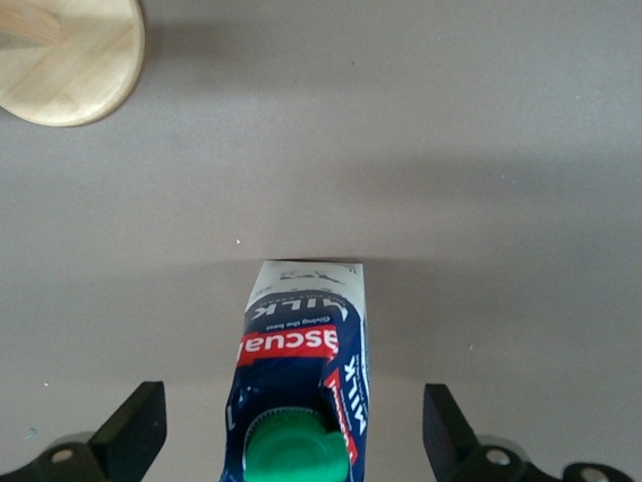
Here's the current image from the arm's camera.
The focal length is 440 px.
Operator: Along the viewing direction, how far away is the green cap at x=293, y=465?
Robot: 145 mm
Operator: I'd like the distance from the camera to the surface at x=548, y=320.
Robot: 339 mm
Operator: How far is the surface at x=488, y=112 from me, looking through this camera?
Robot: 305 mm
